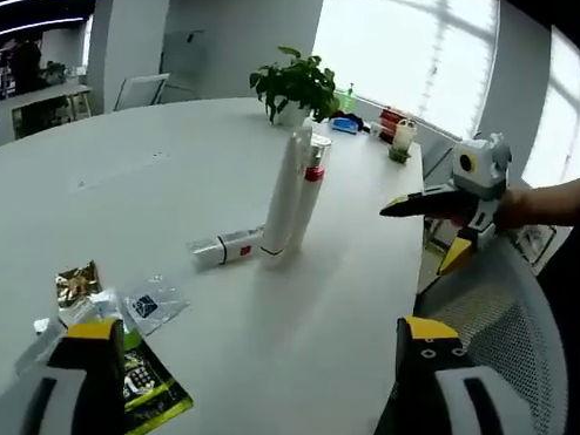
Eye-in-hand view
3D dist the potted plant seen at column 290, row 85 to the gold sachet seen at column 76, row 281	90 cm
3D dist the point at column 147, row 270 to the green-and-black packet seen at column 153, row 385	15 cm
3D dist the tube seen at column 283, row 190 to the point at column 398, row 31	251 cm
